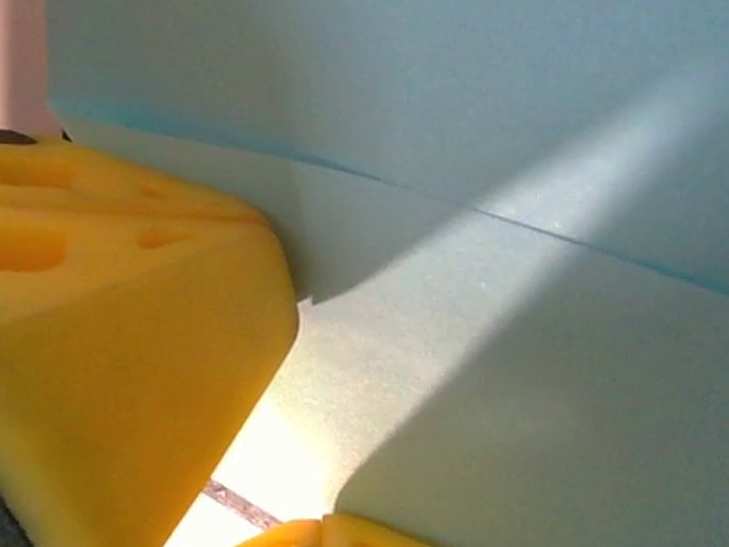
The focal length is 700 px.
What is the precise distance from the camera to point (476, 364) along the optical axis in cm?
7.4

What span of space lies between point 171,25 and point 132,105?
1.3 cm

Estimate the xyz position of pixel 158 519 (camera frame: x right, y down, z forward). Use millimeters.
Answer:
(-20, 24, 66)

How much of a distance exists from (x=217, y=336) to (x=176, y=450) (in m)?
0.012

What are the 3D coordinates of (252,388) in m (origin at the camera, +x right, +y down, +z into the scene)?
(-0.012, 0.013, 0.077)

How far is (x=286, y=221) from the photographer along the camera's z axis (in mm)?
82

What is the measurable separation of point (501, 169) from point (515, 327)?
16 mm

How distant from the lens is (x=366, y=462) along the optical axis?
3.38 inches

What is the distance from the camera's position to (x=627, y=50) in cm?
5.9

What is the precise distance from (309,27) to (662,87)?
1.39 inches

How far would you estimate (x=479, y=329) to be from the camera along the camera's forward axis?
0.073 m

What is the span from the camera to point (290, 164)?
0.080 meters

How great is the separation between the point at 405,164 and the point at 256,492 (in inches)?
2.14

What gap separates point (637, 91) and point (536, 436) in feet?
0.112

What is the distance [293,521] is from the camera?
8.7cm

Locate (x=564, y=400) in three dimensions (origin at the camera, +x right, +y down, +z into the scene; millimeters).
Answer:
(19, 12, 69)

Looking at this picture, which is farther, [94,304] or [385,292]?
[385,292]

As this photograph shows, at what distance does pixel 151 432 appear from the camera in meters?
0.064

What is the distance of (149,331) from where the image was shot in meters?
0.063

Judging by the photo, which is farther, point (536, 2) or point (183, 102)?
point (183, 102)
